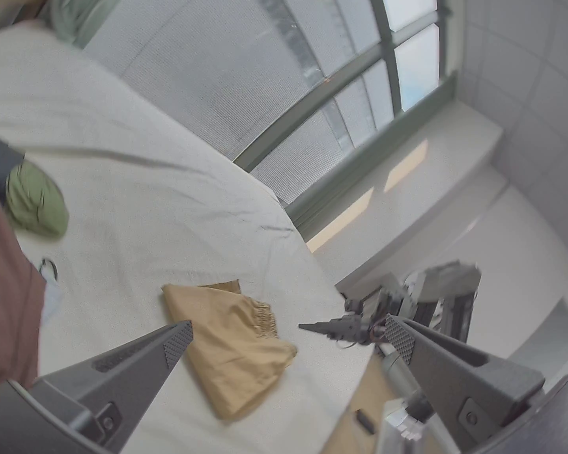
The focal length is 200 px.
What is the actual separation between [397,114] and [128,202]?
248.5 cm

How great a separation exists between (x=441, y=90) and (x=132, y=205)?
294.1 cm

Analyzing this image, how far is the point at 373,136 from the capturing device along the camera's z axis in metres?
1.865

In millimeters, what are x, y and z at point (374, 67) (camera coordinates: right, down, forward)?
(773, -1356, 1357)

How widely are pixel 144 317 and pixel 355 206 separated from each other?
2227 mm

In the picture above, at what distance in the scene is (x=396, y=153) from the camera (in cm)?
212.1

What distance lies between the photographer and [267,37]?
36.33 inches

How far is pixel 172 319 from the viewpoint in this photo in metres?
0.313

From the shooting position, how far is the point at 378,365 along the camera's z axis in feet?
6.891

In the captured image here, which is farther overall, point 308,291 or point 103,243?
point 308,291

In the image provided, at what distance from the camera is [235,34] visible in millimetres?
839

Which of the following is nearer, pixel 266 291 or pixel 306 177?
pixel 266 291

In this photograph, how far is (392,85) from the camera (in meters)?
1.611

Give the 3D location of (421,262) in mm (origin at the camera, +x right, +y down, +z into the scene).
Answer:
(1768, 473, 2322)

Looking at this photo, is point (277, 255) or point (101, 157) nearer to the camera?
point (101, 157)

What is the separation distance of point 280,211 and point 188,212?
102.0cm

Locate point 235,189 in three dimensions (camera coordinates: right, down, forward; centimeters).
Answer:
(-25.3, -19.4, 104.1)

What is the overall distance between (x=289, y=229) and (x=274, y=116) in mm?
859

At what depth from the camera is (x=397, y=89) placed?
65.78 inches

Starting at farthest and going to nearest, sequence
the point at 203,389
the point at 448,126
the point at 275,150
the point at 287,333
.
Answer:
the point at 448,126 → the point at 275,150 → the point at 287,333 → the point at 203,389

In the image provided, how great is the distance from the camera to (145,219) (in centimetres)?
40.4

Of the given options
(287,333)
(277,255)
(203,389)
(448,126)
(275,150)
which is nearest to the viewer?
(203,389)

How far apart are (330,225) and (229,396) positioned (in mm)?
2149
